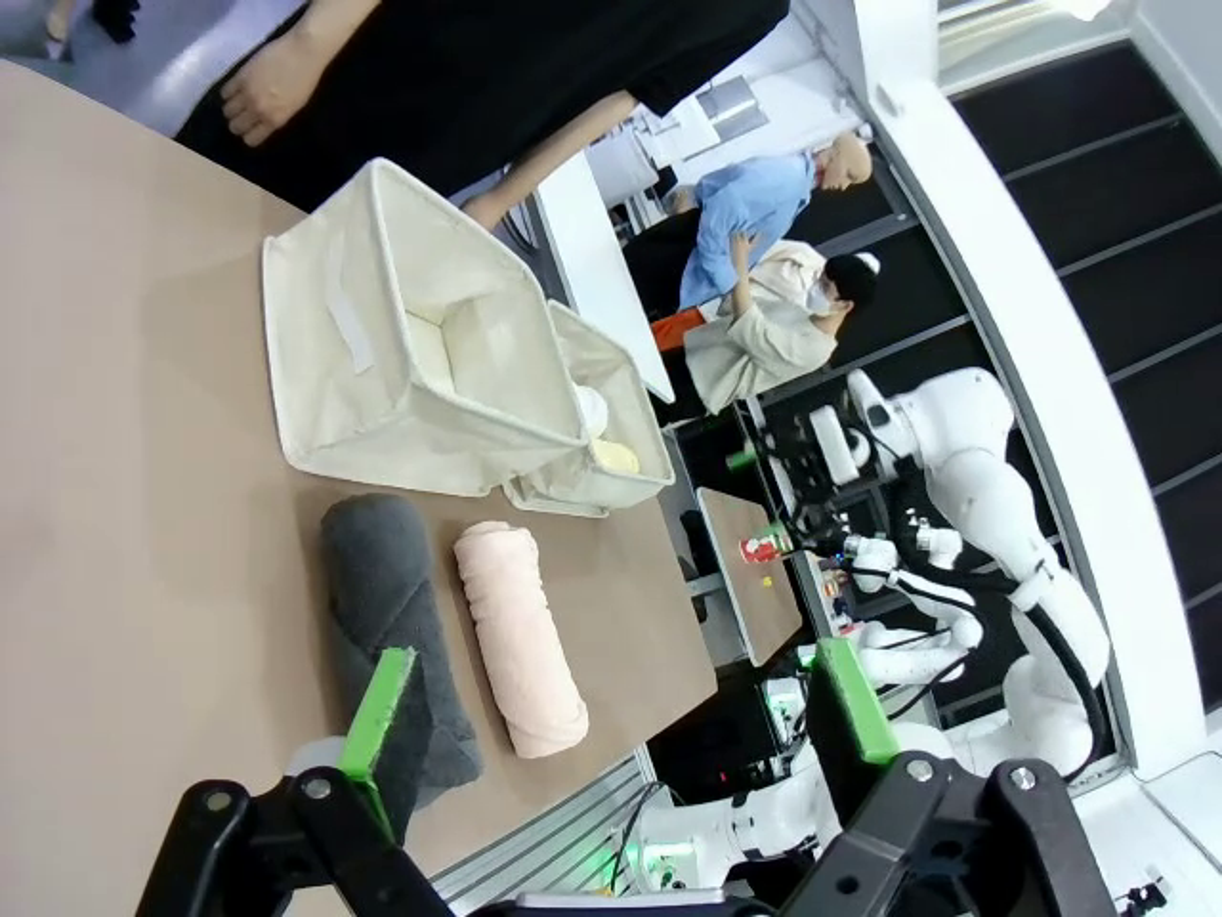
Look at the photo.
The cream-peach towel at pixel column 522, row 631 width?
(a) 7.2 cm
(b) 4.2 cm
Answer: (a) 7.2 cm
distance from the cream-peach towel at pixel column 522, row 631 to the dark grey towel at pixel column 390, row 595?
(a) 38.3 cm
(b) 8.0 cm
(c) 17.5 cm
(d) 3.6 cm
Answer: (c) 17.5 cm
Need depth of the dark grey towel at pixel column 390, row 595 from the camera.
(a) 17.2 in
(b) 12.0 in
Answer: (a) 17.2 in
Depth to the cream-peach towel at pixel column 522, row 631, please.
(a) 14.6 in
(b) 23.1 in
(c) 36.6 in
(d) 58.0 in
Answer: (b) 23.1 in
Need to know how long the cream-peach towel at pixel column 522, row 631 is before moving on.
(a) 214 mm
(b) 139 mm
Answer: (a) 214 mm
